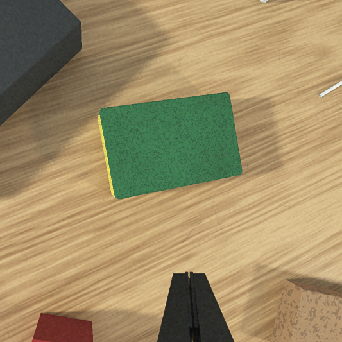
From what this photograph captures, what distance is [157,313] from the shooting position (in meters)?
0.288

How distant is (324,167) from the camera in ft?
1.096

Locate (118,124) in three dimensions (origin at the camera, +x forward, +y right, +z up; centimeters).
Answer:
(24.3, -4.0, 3.5)

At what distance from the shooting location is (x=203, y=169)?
10.26 inches

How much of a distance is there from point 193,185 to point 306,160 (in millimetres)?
123

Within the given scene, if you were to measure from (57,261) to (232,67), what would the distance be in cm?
23.6

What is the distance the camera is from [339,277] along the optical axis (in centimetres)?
33.8

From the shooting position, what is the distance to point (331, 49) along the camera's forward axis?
33.7 cm

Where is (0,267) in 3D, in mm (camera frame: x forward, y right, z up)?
(255, -136, -77)

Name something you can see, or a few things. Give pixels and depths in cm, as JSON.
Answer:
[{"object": "sponge", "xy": [168, 143], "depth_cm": 25.3}, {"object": "box", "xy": [328, 317], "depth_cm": 30.1}]

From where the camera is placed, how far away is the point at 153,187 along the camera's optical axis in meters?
0.250

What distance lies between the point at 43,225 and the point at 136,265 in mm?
86

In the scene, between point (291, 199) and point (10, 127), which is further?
point (291, 199)

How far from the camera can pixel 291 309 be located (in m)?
0.301

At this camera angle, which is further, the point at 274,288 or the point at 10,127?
the point at 274,288

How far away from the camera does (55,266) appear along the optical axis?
26.6 centimetres

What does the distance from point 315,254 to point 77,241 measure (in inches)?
9.31
